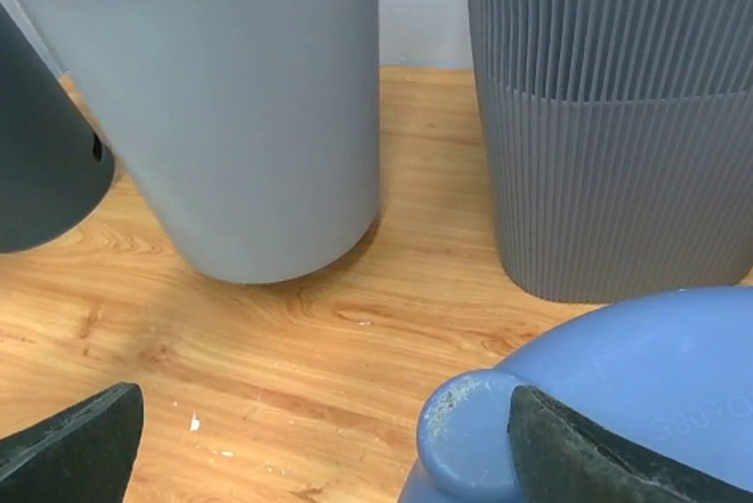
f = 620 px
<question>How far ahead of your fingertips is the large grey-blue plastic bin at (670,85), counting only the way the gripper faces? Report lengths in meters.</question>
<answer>Approximately 0.209m</answer>
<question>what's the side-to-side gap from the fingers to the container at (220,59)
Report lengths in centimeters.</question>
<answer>Left by 6.4cm</answer>
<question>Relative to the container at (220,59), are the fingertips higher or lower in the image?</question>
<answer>Lower</answer>
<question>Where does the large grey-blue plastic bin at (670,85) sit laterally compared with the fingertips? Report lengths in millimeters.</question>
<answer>Right by 168mm</answer>
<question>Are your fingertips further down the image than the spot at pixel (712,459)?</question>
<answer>No</answer>
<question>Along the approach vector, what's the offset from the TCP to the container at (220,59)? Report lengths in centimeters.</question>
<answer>Approximately 24.4cm</answer>
